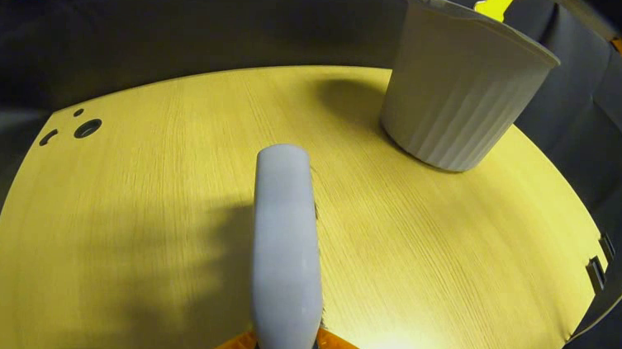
**I want to know how far the point at column 180, row 122 is from the camera.**
33.5cm, roughly.

**How far are the point at column 180, row 122 and the point at column 433, row 277 from each other?**
It comes to 38.0cm.

**What distance is the point at column 112, row 102 from the camera at?**
Looks like 36.5cm.

**depth of the point at column 424, row 229**
About 26.2cm from the camera.

**Can you tell if the point at column 433, row 277 is closer to the camera than the point at column 374, row 220?**
Yes.

**the point at column 182, row 122 or the point at column 401, row 333 nearer to camera**
The point at column 401, row 333 is the nearer one.

